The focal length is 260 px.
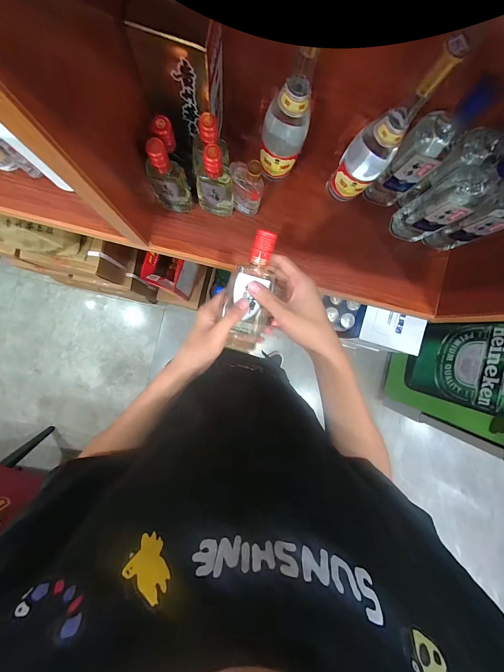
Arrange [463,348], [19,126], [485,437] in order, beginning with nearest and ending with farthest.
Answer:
[19,126]
[485,437]
[463,348]

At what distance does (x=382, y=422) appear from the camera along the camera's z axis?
1675 mm

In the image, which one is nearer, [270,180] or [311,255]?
[270,180]

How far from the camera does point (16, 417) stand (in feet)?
4.948

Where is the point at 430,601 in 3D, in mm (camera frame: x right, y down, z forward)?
(132, 196, 193)

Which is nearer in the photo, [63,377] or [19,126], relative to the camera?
[19,126]

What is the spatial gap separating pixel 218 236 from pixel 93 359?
1336mm

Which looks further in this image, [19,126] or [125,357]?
[125,357]

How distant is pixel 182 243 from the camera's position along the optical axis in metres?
0.526

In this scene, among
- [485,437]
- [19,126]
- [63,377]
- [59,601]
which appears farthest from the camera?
[63,377]

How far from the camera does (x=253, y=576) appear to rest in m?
0.159

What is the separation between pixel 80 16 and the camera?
22.3cm

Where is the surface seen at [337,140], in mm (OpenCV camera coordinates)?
(161, -366, 489)

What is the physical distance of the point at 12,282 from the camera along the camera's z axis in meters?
1.420

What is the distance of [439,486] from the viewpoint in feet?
5.762

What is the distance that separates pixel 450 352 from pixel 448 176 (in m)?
1.032

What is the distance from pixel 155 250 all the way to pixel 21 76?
0.322 m

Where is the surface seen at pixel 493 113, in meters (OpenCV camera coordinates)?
(0.345, -0.318, 0.373)

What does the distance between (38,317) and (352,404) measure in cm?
173.6

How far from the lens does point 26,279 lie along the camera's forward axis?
1.423 metres

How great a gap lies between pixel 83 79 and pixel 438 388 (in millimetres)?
1509

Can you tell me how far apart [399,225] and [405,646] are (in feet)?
1.929

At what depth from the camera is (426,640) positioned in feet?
0.540
